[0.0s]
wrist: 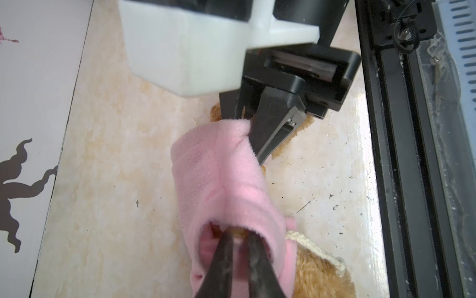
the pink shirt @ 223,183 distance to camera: 10cm
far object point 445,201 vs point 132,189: point 132,189
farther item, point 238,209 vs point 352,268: point 352,268
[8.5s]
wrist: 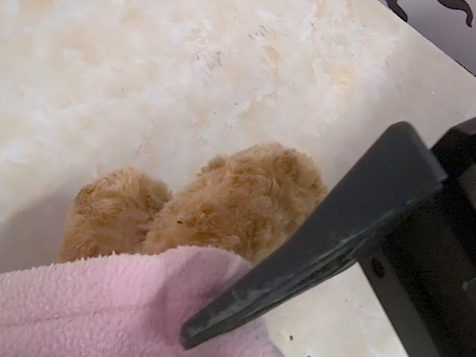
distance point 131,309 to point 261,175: 8cm
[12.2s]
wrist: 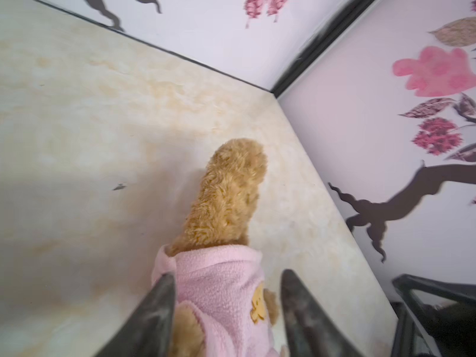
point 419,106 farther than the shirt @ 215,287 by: 38cm
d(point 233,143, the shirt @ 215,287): 13cm
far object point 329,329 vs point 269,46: point 269,46
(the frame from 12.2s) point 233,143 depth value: 22cm
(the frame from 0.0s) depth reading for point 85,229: 40cm
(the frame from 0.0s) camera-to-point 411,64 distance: 24cm
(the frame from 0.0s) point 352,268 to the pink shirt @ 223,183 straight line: 24cm
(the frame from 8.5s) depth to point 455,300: 15cm
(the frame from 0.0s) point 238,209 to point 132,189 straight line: 36cm
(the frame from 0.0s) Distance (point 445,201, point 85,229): 63cm
